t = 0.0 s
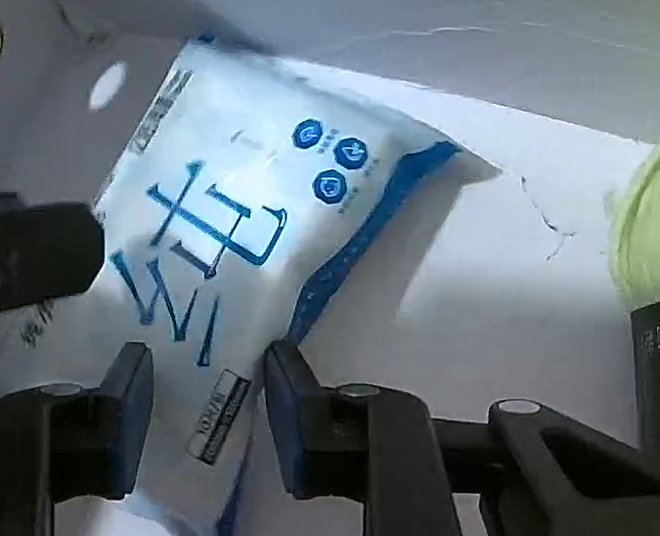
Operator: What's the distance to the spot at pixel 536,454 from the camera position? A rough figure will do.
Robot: The camera is 9 centimetres from the spot at pixel 536,454.
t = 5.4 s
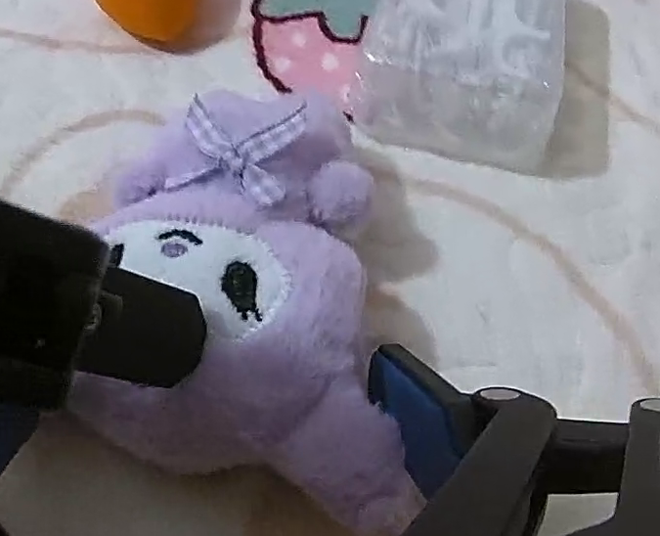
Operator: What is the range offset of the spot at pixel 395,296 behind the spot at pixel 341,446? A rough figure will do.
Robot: About 5 centimetres further away.
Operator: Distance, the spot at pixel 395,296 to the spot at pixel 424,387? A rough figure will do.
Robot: Somewhere around 6 centimetres.
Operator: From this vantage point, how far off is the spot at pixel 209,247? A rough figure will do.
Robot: About 14 centimetres from the camera.
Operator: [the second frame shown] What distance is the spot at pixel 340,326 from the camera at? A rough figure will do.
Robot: Around 13 centimetres.
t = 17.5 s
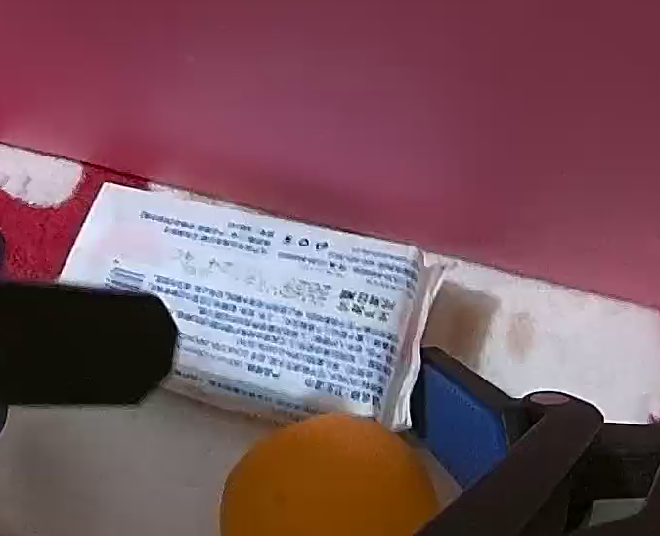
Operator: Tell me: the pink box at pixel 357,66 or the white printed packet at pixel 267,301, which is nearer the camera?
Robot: That would be the pink box.
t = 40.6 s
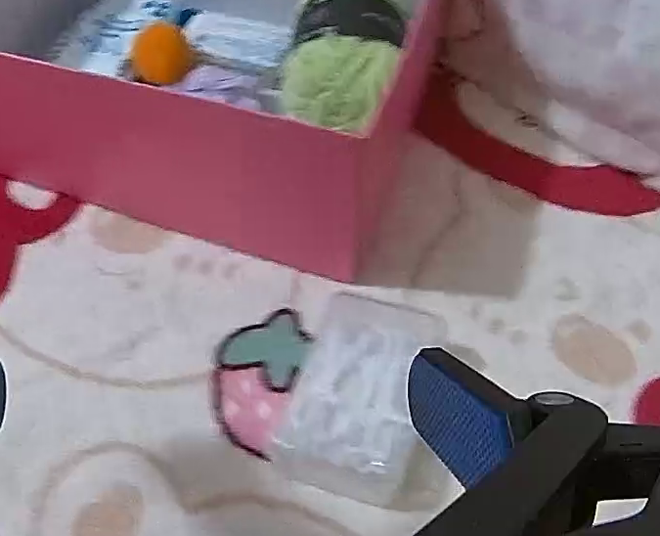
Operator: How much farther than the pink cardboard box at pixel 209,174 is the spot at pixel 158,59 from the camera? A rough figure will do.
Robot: The spot at pixel 158,59 is 8 centimetres farther back.
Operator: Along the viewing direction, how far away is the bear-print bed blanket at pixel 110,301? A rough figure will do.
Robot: Estimated at 38 centimetres.
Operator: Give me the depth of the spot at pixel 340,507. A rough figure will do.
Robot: About 32 centimetres.
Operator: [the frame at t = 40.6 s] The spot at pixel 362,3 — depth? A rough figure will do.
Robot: The camera is 42 centimetres from the spot at pixel 362,3.
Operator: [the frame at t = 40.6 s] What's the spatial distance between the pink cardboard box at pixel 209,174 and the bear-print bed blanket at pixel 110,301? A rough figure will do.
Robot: Around 9 centimetres, point to point.
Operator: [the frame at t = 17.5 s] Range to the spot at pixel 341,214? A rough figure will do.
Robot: Close to 17 centimetres.
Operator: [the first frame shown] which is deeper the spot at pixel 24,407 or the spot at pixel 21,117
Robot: It would be the spot at pixel 21,117.
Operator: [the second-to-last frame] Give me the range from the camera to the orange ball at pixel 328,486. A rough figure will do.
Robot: About 12 centimetres.
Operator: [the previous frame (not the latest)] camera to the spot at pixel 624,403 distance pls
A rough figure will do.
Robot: That's 15 centimetres.
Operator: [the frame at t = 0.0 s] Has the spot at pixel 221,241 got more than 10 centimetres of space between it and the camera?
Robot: Yes
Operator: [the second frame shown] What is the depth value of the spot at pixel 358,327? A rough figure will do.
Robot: That's 14 centimetres.
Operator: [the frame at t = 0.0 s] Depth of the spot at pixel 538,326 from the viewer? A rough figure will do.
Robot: Depth: 18 centimetres.
